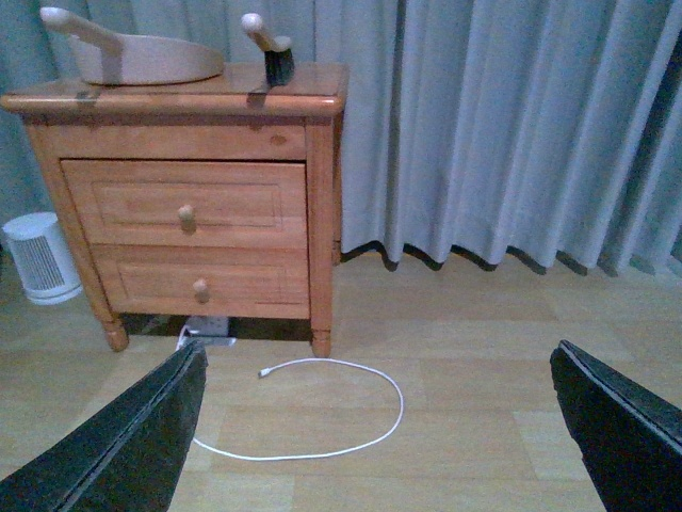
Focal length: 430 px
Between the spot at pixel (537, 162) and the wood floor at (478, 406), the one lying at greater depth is the spot at pixel (537, 162).
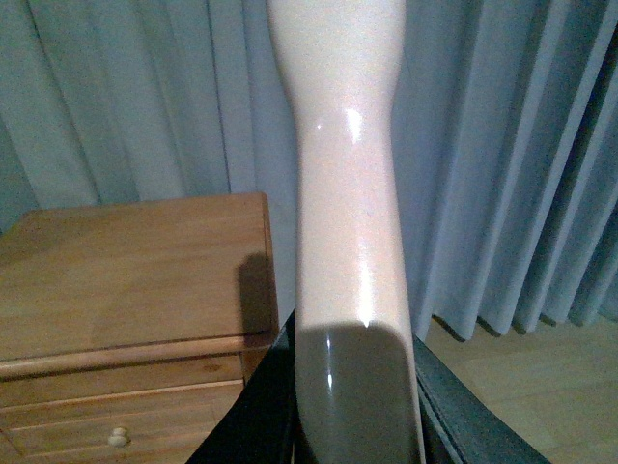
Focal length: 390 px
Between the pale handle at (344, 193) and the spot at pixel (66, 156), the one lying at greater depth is the spot at pixel (66, 156).
